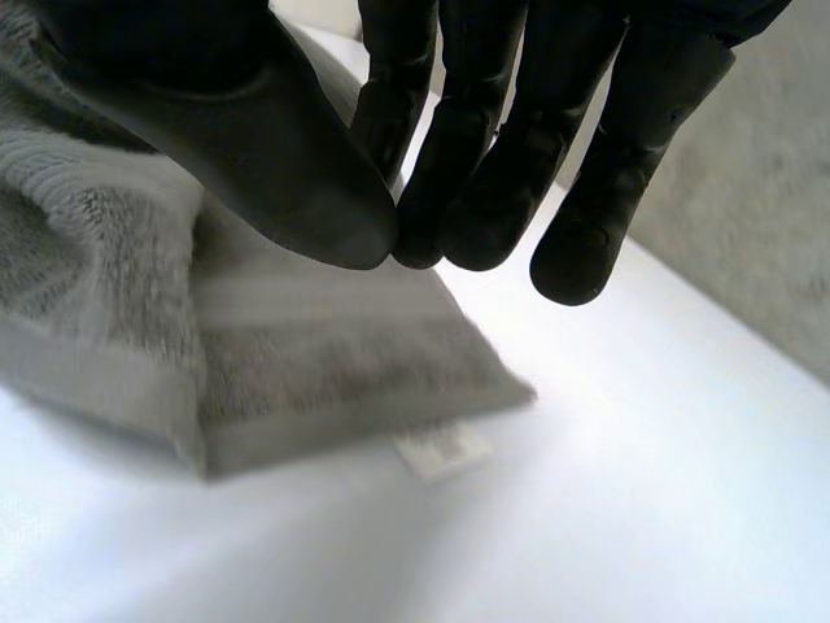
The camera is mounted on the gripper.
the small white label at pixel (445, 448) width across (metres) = 0.02
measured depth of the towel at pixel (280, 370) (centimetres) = 22
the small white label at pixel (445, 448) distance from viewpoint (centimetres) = 23
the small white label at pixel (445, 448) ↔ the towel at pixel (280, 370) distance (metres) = 0.08
